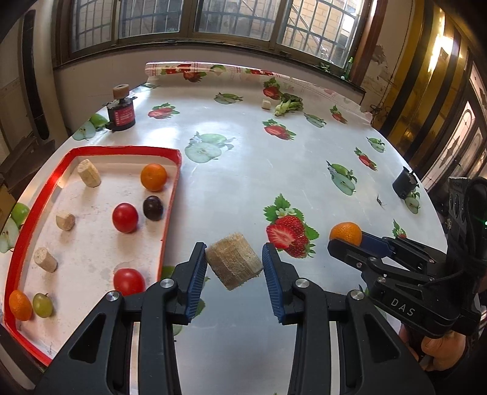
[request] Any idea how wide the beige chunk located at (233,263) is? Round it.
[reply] 0.03m
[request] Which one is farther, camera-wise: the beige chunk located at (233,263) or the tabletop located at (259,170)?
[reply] The tabletop
